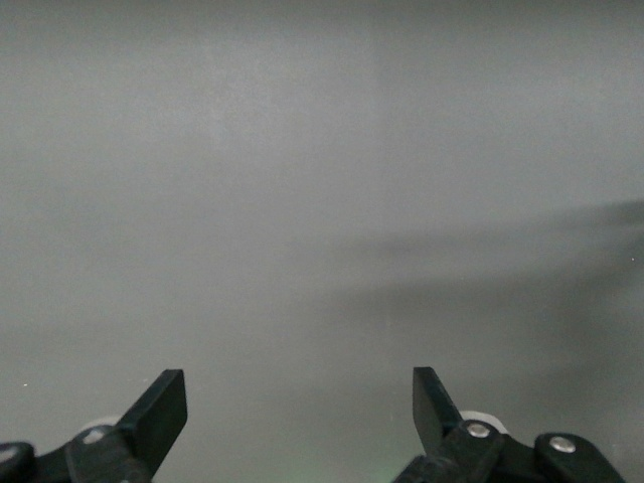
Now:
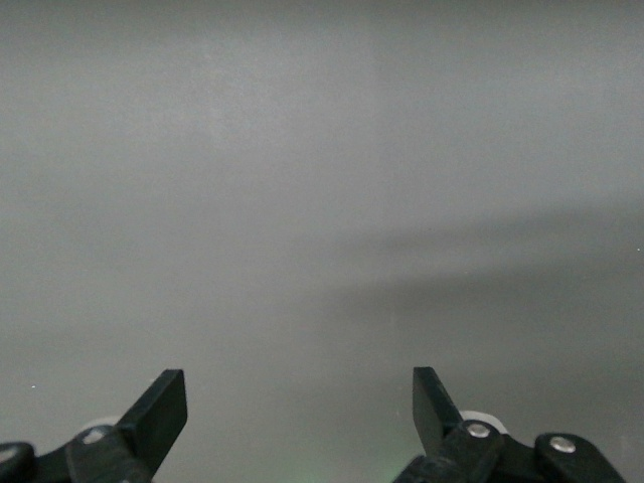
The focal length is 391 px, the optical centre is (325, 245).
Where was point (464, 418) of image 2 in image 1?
on the gripper
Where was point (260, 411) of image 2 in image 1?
[254, 412]
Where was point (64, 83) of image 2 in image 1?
[65, 80]
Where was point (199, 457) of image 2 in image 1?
[192, 458]
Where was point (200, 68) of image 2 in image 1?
[201, 70]
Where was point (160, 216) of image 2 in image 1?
[158, 216]
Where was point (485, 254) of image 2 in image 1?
[482, 260]
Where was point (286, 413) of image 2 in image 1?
[280, 415]
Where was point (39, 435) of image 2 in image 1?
[31, 433]
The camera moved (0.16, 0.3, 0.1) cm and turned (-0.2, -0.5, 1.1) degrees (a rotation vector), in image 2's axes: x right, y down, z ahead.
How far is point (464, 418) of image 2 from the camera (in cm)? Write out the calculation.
Same point in image 1: it moves with the camera, so can't triangulate
Estimated depth: about 11.5 cm
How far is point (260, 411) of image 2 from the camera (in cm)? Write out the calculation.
Same point in image 1: (254, 412)
Lens distortion: small
Corrected for the turn = (254, 412) rotated by (0.2, 0.5, -1.1) degrees = (261, 411)
Shift in x = 261 - 260 = 1 px, too small to triangulate
Estimated depth: about 61.3 cm
